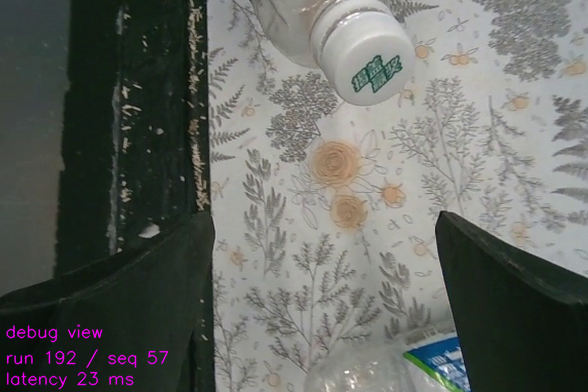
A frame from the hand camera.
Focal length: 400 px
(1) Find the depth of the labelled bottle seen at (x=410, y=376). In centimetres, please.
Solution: 23.6 cm
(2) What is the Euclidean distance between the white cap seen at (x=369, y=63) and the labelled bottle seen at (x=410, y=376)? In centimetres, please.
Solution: 19.3 cm
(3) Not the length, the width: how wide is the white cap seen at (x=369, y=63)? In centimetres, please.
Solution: 2.8 cm
